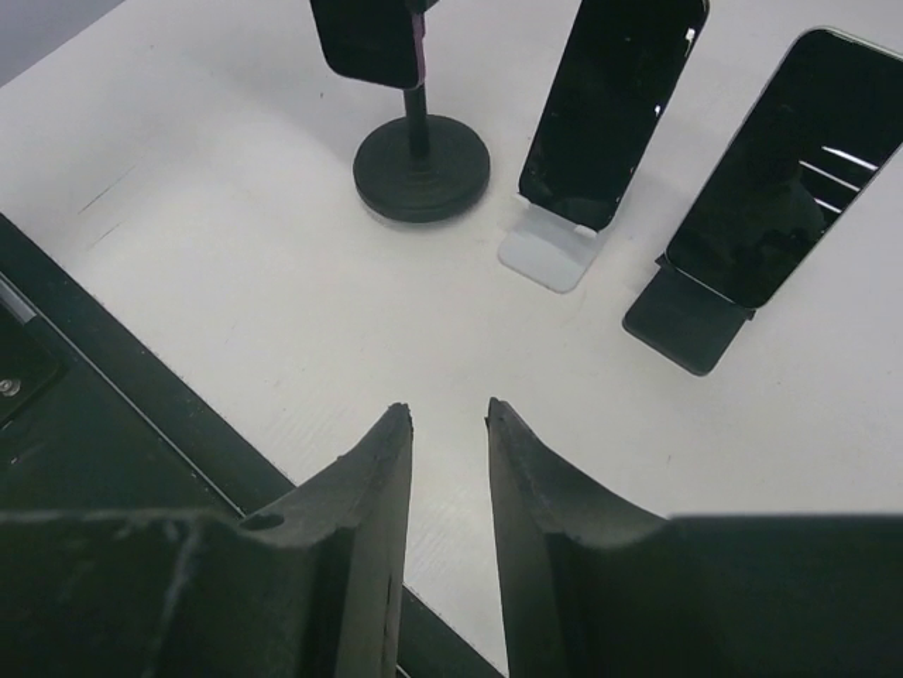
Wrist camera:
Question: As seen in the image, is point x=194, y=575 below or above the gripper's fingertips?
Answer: below

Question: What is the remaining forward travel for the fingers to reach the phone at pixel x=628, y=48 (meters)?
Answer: 0.257 meters

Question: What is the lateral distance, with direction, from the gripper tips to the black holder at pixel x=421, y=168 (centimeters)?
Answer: left 2.5 centimeters

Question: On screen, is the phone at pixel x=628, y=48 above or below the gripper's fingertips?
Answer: above

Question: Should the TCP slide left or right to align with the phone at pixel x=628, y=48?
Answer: right

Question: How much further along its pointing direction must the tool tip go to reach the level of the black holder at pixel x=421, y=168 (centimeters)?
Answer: 31.1 centimeters

